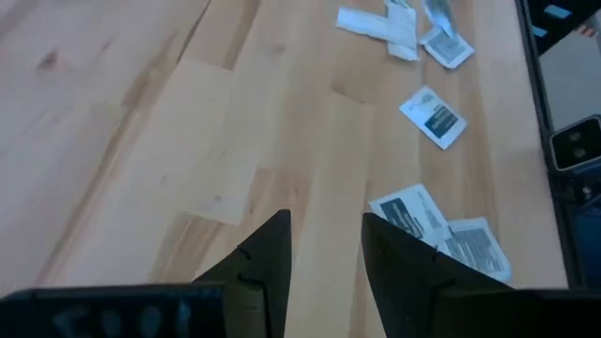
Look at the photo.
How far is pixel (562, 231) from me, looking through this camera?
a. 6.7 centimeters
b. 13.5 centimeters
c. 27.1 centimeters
c
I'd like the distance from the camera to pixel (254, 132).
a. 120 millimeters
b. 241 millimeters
b
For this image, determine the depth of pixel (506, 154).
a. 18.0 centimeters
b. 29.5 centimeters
b
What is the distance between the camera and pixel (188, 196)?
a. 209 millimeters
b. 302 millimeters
a
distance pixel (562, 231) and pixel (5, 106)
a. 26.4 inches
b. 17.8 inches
b
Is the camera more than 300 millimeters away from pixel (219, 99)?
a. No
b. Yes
a
